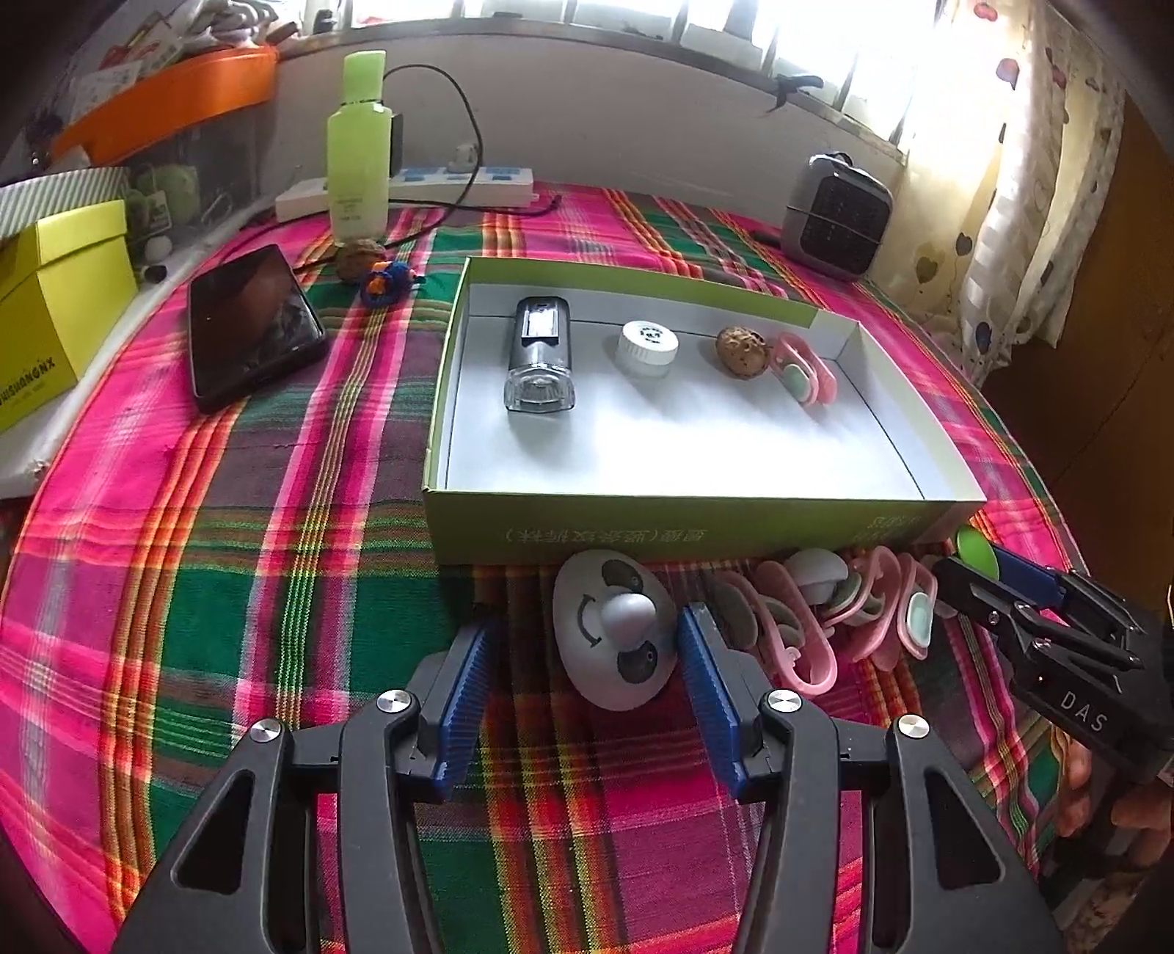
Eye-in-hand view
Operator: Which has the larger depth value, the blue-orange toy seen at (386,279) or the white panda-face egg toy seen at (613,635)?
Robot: The blue-orange toy.
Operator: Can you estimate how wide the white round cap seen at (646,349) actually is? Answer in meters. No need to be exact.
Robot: Something like 0.03 meters.
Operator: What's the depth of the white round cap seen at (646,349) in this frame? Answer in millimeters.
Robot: 190 millimeters, roughly.
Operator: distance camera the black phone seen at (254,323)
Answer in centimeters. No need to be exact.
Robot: It's roughly 18 centimeters from the lens.
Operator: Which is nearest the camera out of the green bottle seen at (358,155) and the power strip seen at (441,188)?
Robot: The green bottle is nearer the lens.
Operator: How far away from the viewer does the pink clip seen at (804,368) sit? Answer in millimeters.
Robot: That's 215 millimeters.
